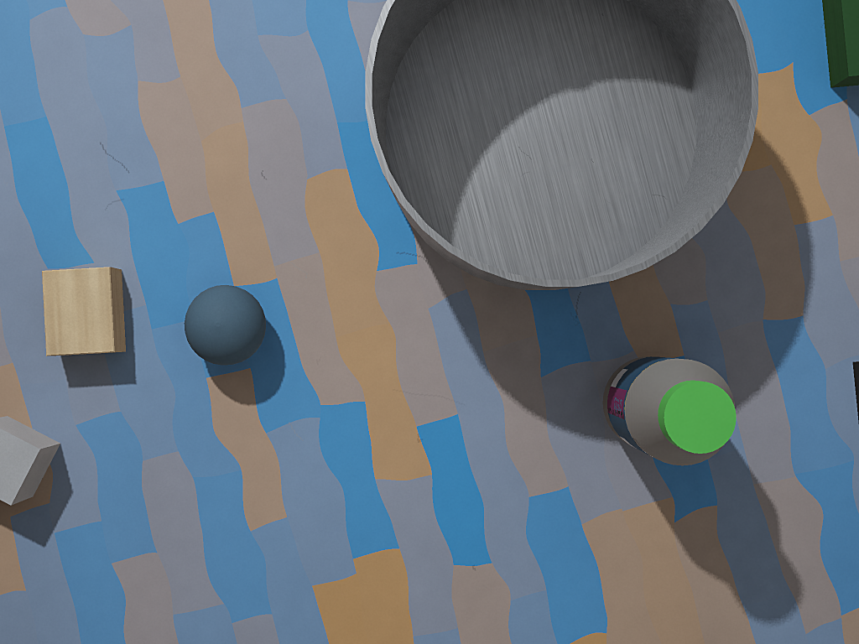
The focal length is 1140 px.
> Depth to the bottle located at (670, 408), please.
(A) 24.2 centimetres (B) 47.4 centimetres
(B)
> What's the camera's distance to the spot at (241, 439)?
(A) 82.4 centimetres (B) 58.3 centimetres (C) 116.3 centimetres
(B)
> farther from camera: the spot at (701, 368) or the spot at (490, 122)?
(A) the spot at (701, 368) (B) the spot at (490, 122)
(B)
